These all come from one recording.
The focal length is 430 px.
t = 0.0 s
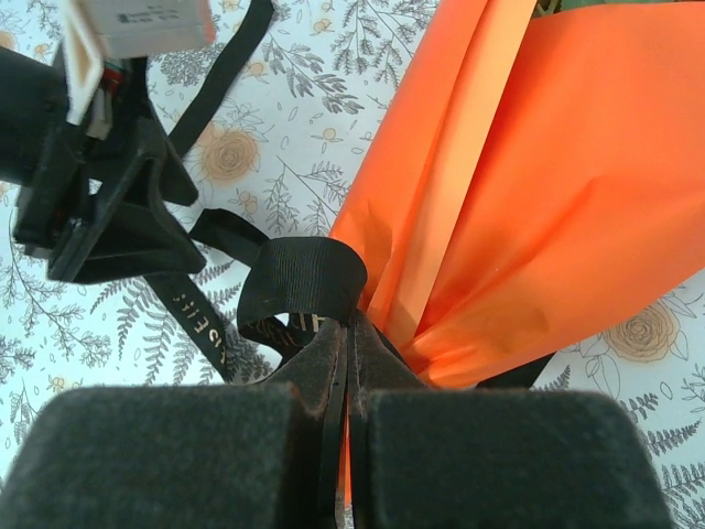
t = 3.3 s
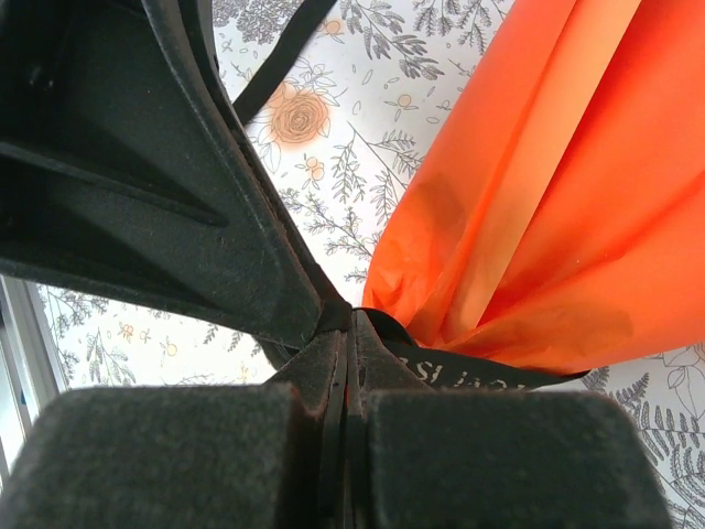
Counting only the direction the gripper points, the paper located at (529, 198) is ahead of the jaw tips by 7.4 cm.
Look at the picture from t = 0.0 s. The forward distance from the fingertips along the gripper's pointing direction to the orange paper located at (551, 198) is 8.8 cm.
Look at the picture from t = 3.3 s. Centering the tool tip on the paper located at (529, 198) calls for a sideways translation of 8.4 cm right.
